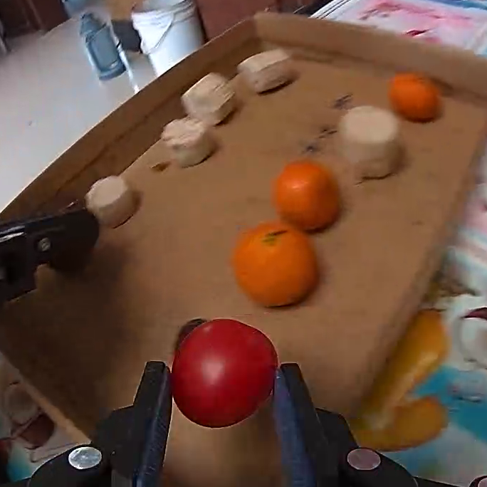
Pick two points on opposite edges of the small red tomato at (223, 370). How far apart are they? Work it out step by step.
Physical size ~ 3.2 cm
Endpoints: (210, 428), (235, 320)
Size in the image = sqrt((235 - 210)**2 + (428 - 320)**2) = 111 px
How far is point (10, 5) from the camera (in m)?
3.009
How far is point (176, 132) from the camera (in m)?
0.255
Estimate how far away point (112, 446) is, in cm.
8.3
